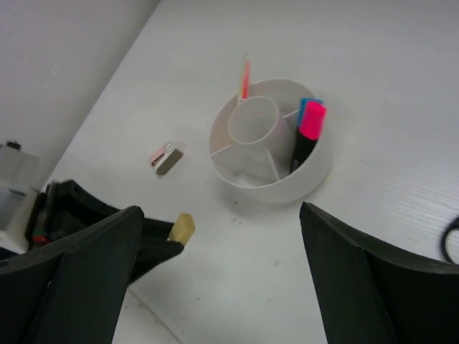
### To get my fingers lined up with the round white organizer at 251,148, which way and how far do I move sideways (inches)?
Right: 1.1 in

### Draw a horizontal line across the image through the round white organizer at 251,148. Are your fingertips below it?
Yes

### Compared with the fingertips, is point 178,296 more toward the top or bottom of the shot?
Bottom

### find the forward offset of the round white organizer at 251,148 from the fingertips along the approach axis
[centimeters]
About 14.4 cm

